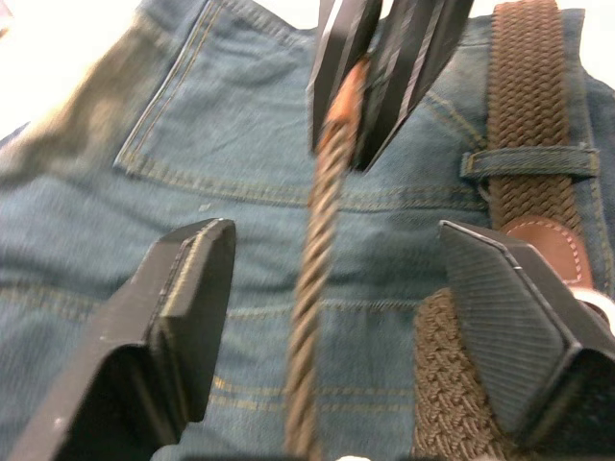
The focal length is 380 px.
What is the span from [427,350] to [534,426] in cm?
3.2

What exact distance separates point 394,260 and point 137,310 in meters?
0.13

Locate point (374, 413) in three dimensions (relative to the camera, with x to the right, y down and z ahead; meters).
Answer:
(0.025, 0.069, 0.141)

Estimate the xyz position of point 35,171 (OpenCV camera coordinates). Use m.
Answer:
(-0.136, -0.029, 0.186)

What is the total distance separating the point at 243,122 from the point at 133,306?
19.2 centimetres

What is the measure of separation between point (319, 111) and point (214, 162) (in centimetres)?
13.4

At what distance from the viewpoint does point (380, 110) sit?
100mm

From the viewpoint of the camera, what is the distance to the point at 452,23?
9.4cm

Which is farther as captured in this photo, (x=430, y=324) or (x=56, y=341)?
(x=56, y=341)

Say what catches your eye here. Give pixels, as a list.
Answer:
- strap (312,318)

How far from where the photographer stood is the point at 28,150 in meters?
0.19

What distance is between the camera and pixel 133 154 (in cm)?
21.1

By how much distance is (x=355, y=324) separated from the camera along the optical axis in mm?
161

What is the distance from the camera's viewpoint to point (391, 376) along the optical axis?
0.14 m

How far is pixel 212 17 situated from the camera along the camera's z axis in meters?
0.26

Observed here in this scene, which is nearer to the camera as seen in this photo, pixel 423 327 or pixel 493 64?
pixel 423 327

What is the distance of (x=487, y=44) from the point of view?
20.5 centimetres
